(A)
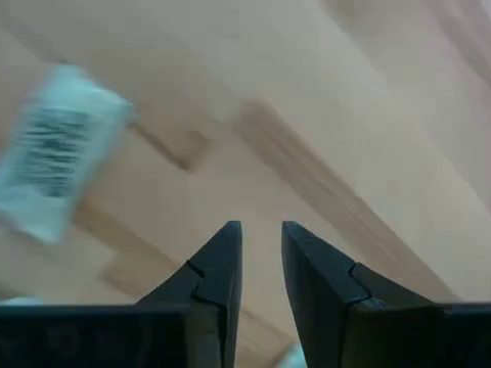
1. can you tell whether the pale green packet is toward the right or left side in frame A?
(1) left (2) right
1
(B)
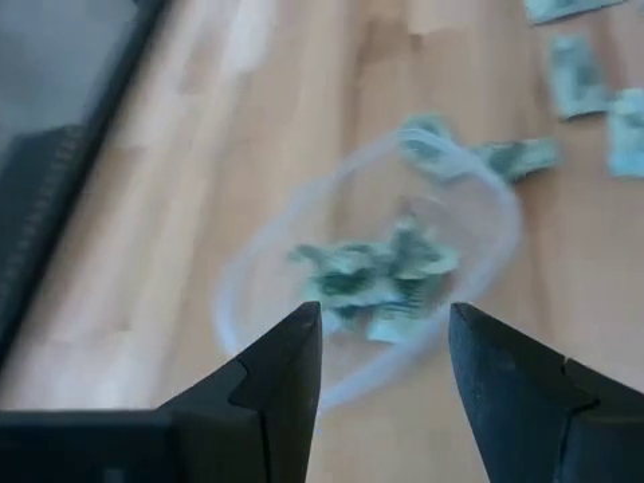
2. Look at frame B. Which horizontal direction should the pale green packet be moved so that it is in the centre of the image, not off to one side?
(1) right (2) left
2
